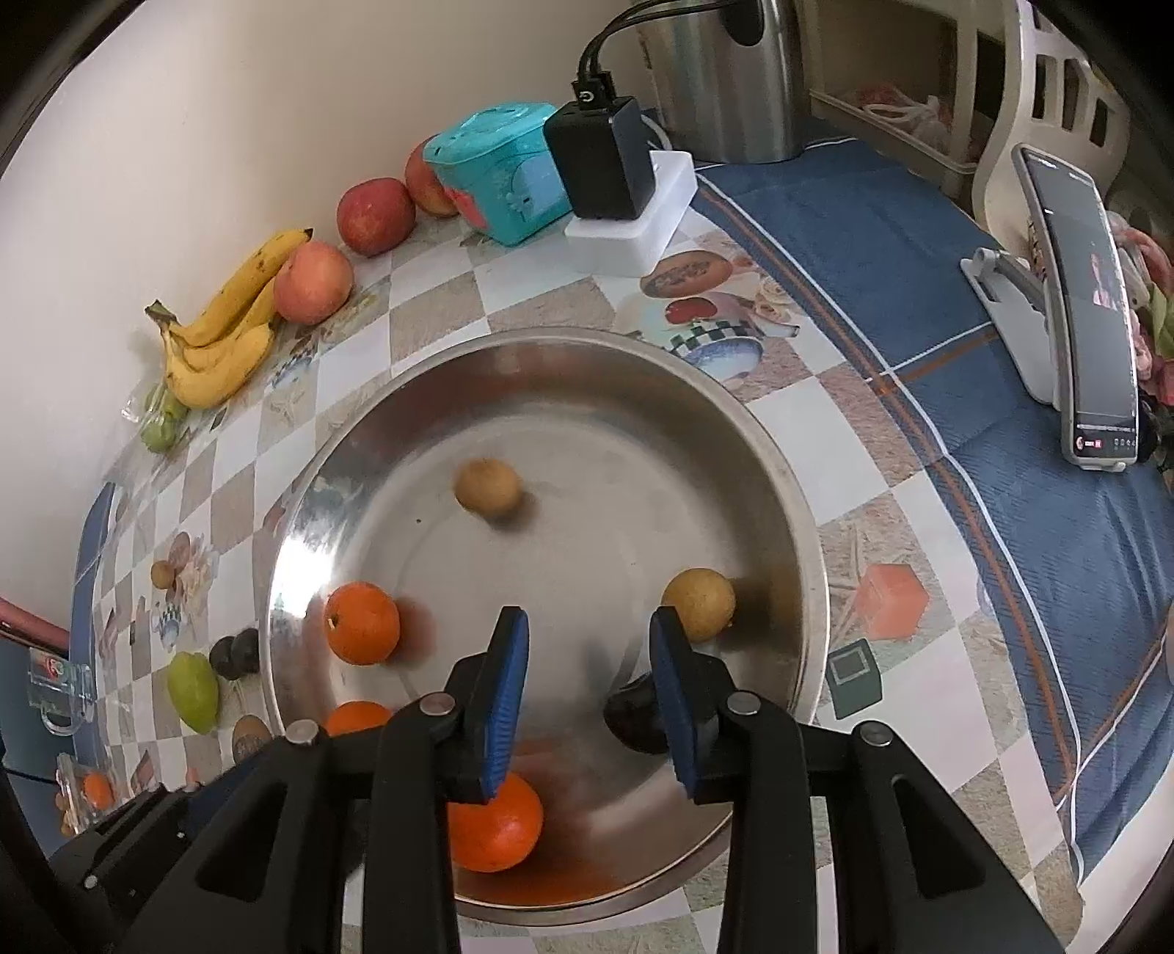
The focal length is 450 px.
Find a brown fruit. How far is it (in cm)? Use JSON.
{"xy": [486, 488], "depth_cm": 17.6}
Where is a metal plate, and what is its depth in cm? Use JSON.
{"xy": [650, 475], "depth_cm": 17.8}
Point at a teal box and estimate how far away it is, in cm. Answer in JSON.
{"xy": [495, 166], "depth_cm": 21.1}
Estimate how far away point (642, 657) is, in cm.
15.5
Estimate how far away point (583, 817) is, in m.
0.14
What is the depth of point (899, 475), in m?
0.15
